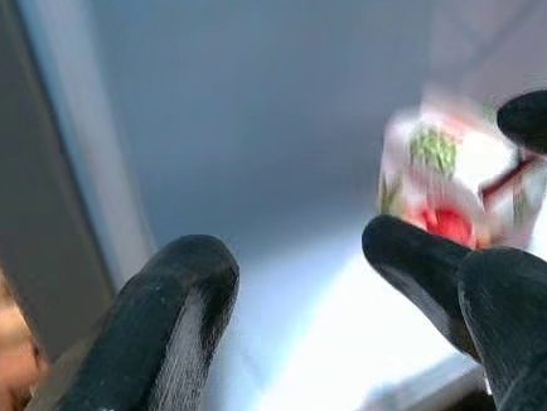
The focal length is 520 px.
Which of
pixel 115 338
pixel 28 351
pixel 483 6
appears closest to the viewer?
pixel 115 338

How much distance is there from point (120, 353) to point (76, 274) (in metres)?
0.07

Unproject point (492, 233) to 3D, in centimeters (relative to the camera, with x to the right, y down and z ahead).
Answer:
(11.1, 1.5, 25.4)

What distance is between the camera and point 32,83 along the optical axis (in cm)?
10.7

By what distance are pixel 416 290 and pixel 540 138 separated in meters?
0.09

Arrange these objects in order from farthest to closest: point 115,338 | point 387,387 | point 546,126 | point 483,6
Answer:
1. point 483,6
2. point 387,387
3. point 546,126
4. point 115,338

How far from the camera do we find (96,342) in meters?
0.07

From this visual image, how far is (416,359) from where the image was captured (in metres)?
0.24

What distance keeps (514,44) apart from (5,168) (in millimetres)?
401

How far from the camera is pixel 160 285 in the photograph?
7.6cm

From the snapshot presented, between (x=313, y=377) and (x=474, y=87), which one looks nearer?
(x=313, y=377)

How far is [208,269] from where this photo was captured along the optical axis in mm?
90

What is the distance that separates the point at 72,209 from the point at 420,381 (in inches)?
7.09

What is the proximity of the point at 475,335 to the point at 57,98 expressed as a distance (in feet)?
0.31

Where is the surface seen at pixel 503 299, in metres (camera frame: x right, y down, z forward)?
(0.036, 0.015, 0.077)

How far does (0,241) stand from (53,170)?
20 millimetres

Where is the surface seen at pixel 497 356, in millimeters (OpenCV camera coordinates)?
(35, 23, 77)

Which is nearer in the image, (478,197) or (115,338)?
(115,338)

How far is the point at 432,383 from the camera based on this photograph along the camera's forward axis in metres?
0.23

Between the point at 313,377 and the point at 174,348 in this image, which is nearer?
the point at 174,348

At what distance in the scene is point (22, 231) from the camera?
119 mm

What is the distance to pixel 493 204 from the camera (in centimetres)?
24.5

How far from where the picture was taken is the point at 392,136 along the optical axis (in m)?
0.29
